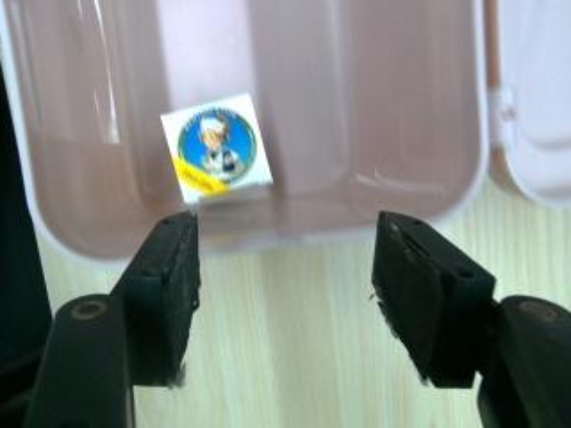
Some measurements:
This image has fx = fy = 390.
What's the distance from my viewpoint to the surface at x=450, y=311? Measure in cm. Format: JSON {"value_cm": 7.4}
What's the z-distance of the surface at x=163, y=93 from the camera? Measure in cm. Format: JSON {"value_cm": 23.9}
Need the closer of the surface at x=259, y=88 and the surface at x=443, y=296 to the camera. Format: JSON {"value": "surface at x=443, y=296"}
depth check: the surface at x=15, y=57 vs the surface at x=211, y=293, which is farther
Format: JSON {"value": "surface at x=211, y=293"}
